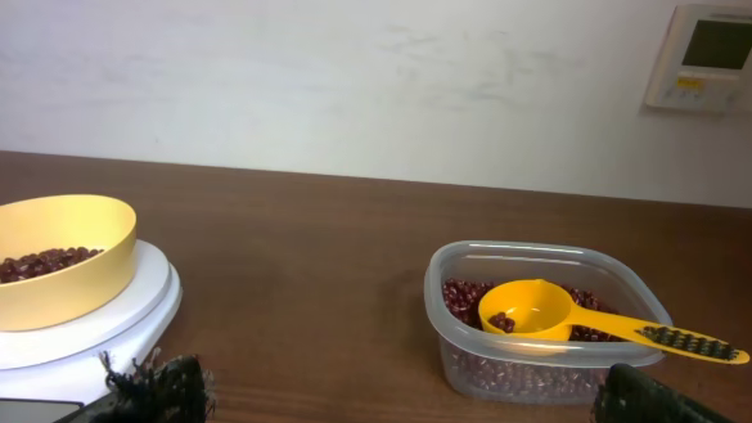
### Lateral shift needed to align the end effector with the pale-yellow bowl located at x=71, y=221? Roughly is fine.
Left: 269 millimeters

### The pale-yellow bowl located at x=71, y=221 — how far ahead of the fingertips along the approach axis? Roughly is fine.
Roughly 229 millimeters

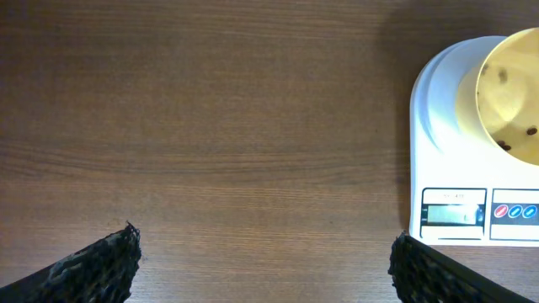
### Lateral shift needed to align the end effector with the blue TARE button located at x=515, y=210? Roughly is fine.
Right: 260 millimeters

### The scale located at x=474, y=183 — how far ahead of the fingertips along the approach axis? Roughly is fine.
Roughly 171 millimeters

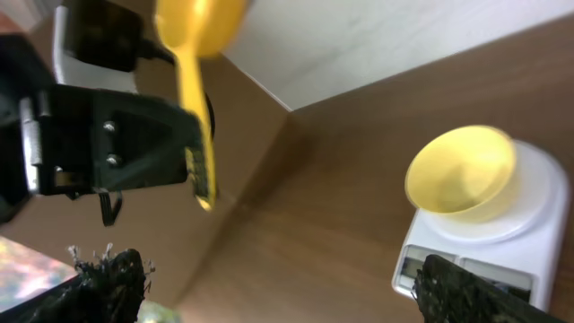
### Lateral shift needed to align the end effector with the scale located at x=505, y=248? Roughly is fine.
Right: 227 millimeters

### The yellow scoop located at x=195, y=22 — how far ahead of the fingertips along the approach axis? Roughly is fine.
Roughly 114 millimeters

